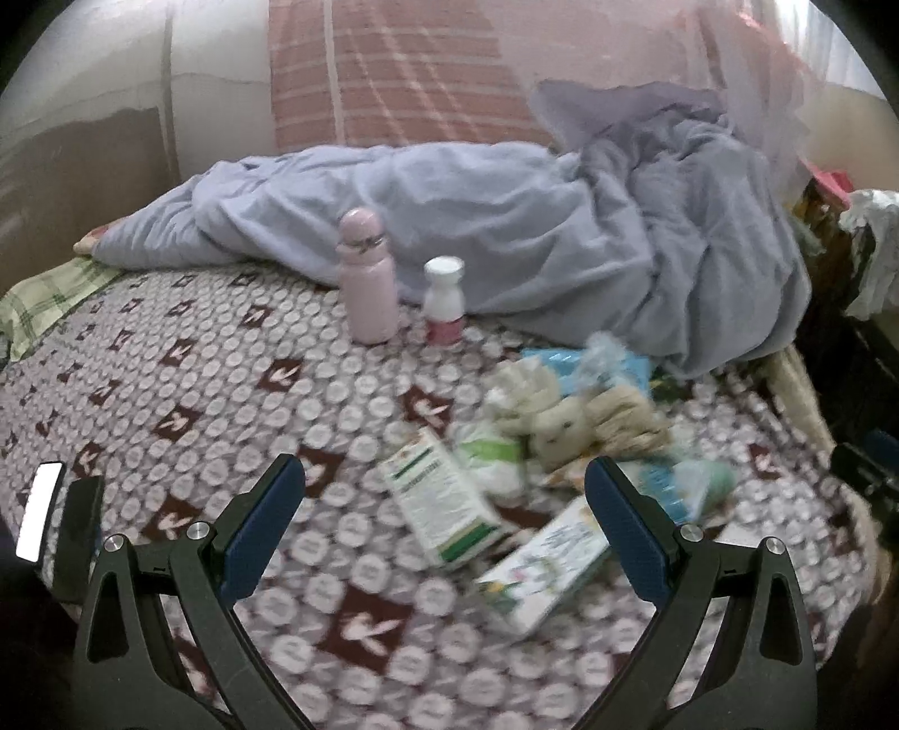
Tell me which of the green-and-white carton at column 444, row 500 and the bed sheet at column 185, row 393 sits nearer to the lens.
Looking at the green-and-white carton at column 444, row 500 and the bed sheet at column 185, row 393, the camera sits closer to the green-and-white carton.

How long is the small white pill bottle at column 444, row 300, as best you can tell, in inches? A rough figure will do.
In real life, the small white pill bottle at column 444, row 300 is about 4 in long.

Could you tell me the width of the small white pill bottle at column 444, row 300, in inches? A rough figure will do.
Side to side, the width of the small white pill bottle at column 444, row 300 is about 2 in.

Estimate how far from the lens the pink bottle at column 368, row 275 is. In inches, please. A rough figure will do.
In camera coordinates, the pink bottle at column 368, row 275 has a depth of 15 in.

